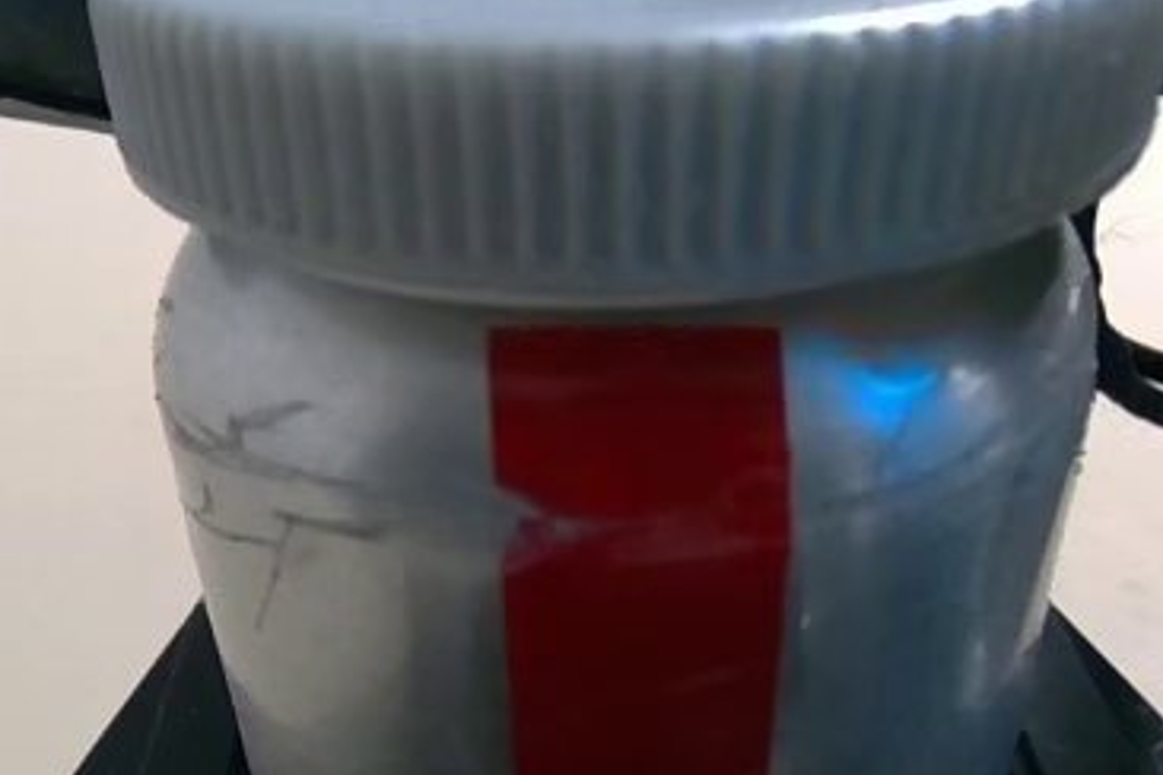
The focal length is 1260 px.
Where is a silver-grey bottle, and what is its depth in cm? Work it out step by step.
Location: (637, 633)
Edges: (173, 441), (1078, 441)
Size in the image = 1078 - 173 = 905 px
Actual size ≈ 5.2 cm
Depth = focal length · actual size / size in the image = 1260 · 5.2 / 905 = 7.2 cm
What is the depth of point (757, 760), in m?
0.07
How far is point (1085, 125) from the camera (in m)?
0.06
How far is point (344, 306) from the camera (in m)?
0.07
